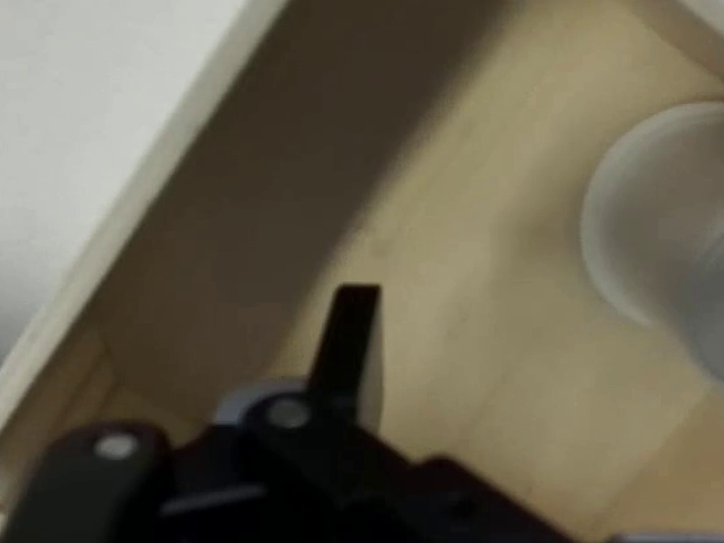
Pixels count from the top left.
<question>Tell me by how much pixel (648, 526) is farther from the camera than pixel (685, 19). Use cm. A rough figure will do.</question>
<answer>Roughly 4 centimetres.</answer>
<question>Depth of pixel (180, 427) from the viewer, in cm? A rough figure will do.</question>
<answer>Roughly 22 centimetres.</answer>
<question>How far off is pixel (180, 427) from pixel (507, 230), in cm? A rough figure will do.</question>
<answer>Roughly 8 centimetres.</answer>
<question>pixel (486, 36) further than 9 centimetres from cam</question>
<answer>Yep.</answer>
<question>Estimate, in the real 3D scene, the distance from pixel (87, 228) to pixel (291, 329). Use cm. A rough figure will do.</question>
<answer>Roughly 5 centimetres.</answer>
<question>What distance separates pixel (685, 19) from pixel (486, 36), in cm? A rough figure will do.</question>
<answer>Roughly 4 centimetres.</answer>
<question>I need to know: is pixel (87, 228) over 9 centimetres from the camera?</question>
<answer>Yep.</answer>
